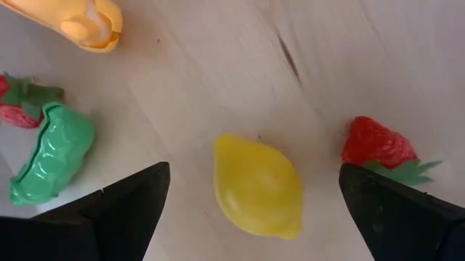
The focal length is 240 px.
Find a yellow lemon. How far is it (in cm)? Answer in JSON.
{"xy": [259, 189], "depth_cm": 9.8}
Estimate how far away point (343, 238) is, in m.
0.131
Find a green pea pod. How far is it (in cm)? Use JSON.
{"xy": [67, 133], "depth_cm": 14.0}
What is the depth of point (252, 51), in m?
0.131
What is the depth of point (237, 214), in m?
0.101
